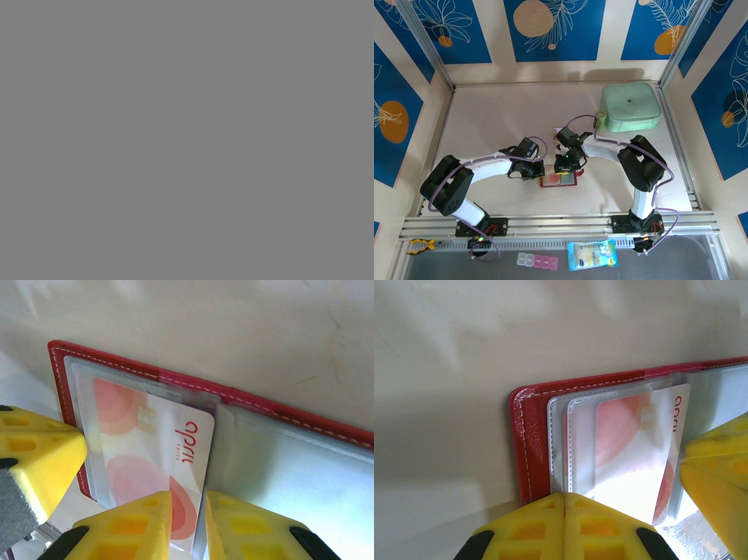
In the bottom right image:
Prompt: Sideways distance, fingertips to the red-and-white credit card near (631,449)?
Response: I'd say 0.029 m right.

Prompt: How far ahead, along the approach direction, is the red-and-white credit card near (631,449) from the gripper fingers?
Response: Approximately 0.016 m.

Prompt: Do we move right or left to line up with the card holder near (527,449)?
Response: Hmm, left.

